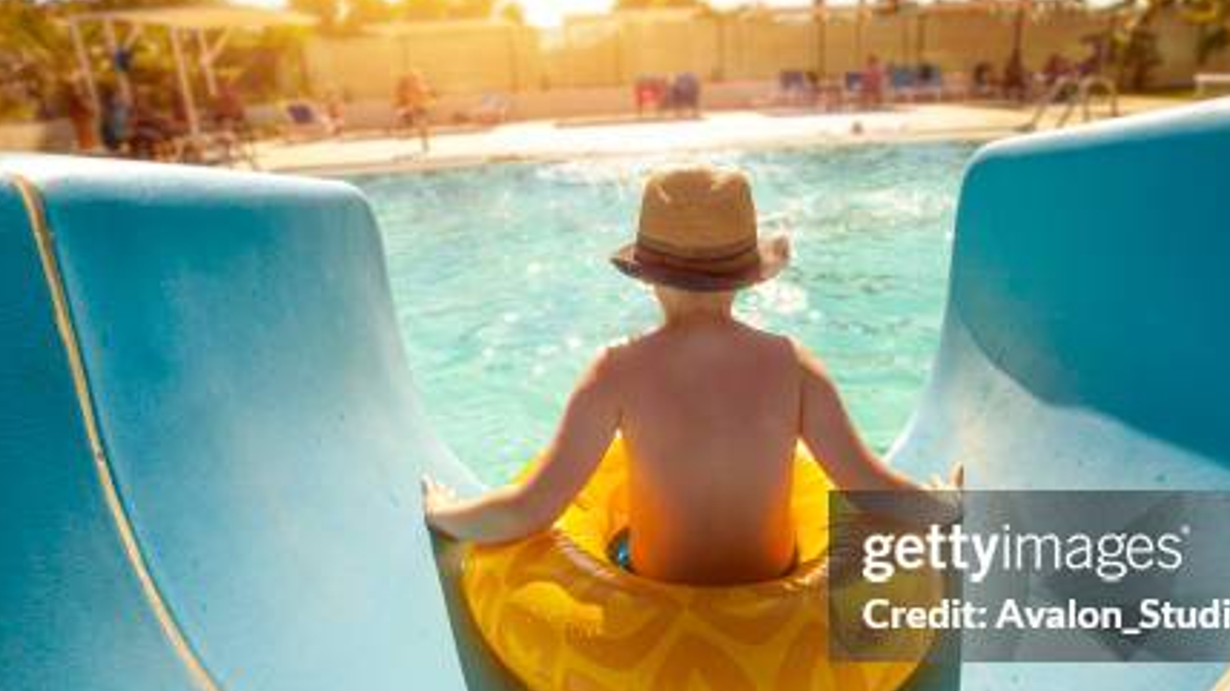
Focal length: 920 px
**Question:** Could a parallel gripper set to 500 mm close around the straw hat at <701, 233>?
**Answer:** yes

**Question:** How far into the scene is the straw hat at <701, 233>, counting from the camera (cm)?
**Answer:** Its depth is about 128.0 cm.

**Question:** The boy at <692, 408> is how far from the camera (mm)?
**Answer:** 1307 mm, roughly.

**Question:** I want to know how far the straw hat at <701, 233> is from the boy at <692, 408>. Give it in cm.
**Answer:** They're about 24.6 cm apart.

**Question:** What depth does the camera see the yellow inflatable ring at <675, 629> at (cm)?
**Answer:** Somewhere near 135.0 cm.

